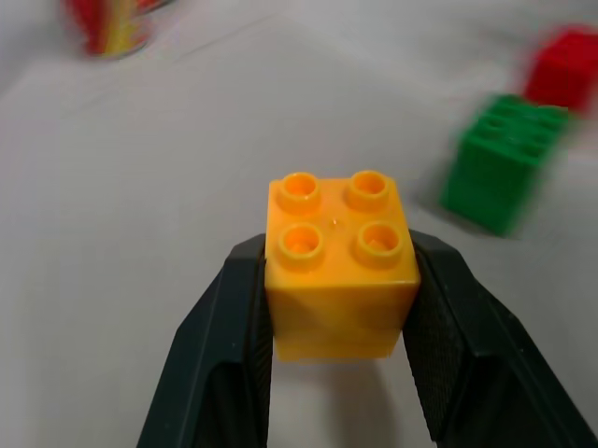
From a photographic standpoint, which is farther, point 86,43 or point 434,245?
point 86,43

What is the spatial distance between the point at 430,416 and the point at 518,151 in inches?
3.70

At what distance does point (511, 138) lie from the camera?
4.97 inches

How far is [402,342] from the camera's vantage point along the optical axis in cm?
10.6

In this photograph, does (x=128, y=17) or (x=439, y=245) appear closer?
(x=439, y=245)

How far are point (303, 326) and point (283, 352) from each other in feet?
0.05

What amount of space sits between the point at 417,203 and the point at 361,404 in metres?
0.09

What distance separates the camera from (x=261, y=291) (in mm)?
71

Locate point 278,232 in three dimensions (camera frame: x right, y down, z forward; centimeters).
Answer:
(-0.5, 0.2, 8.3)

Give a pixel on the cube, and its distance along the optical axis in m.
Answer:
(338,271), 0.075 m

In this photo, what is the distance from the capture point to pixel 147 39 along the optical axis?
0.28 metres

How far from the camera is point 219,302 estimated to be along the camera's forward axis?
67mm

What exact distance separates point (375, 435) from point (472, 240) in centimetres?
8.5

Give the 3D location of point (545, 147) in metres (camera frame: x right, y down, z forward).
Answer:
(0.081, -0.026, 0.120)

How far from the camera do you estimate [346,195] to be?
0.09 metres

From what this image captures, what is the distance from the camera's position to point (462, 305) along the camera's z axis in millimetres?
64

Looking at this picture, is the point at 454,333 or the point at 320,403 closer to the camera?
the point at 454,333

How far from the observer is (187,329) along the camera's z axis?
0.07 metres
